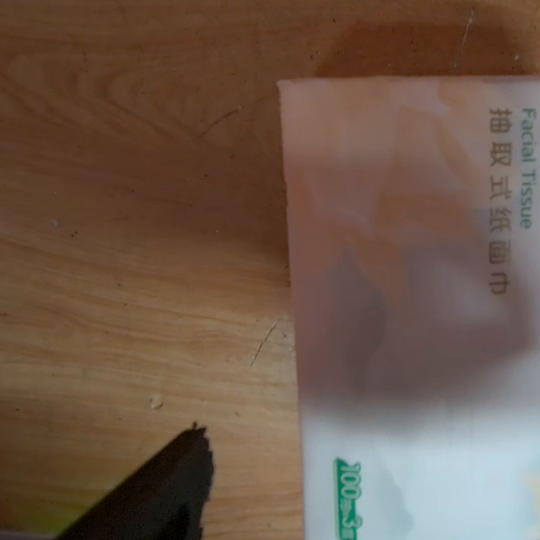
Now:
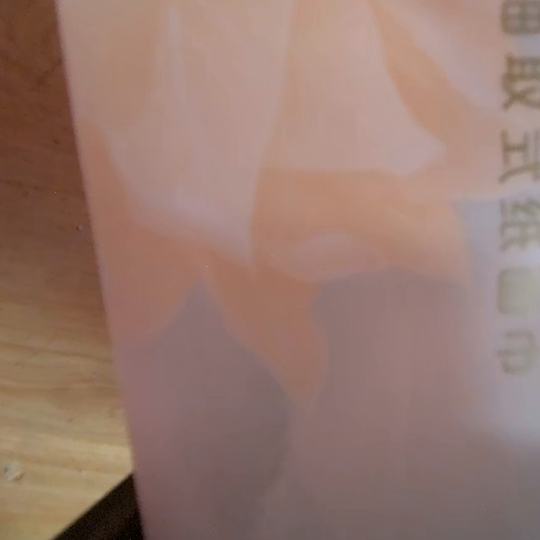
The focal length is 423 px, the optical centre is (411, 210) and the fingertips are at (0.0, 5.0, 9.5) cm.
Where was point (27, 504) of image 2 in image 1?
[163, 425]
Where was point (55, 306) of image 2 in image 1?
[195, 284]
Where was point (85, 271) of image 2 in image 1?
[218, 260]
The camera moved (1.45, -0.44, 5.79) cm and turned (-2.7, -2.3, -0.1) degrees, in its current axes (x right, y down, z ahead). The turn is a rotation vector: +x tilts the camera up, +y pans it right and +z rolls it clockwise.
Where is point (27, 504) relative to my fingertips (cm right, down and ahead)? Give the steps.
Match in image 1: (163, 425)
Lens distortion: small
Without the rotation = (163, 425) rotated by (2.7, 2.3, 0.1) degrees = (190, 396)
Disparity in x = 190 − 27 = 163 px
Pixels from centre = 190 − 411 = -221 px
Depth = (focal length × move right − pixels from centre × move ahead) / disparity = (423 × 1.45 − (-221) × 5.79) / 163 = (613.35 − (-1279.59)) / 163 = 1892.94 / 163 = 11.6 cm
Right of the camera ≈ -10.6 cm
Down from the camera ≈ 7.6 cm
Offset = (right, down, depth) − fingertips = (-10.6, 7.6, 11.6) − (0.0, 5.0, 9.5) = (-10.6, 2.6, 2.1) cm
Between the fingers? no
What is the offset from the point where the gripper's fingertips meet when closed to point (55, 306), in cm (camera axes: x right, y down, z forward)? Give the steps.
Match in image 1: (195, 284)
Lens distortion: small
Without the rotation = (195, 284) rotated by (2.7, 2.3, 0.1) degrees = (217, 262)
Disparity in x = 217 − 55 = 162 px
Pixels from centre = 217 − 411 = -194 px
Depth = (focal length × move right − pixels from centre × move ahead) / disparity = (423 × 1.45 − (-194) × 5.79) / 162 = (613.35 − (-1123.26)) / 162 = 1736.61 / 162 = 10.7 cm
Right of the camera = (x − centre x) × depth / focal length = (55 − 411) × 10.7 / 423 = -9.0 cm
Down from the camera = (y − centre y) × depth / focal length = (306 − 210) × 10.7 / 423 = 2.4 cm
Offset = (right, down, depth) − fingertips = (-9.0, 2.4, 10.7) − (0.0, 5.0, 9.5) = (-9.0, -2.6, 1.2) cm
Between the fingers? no
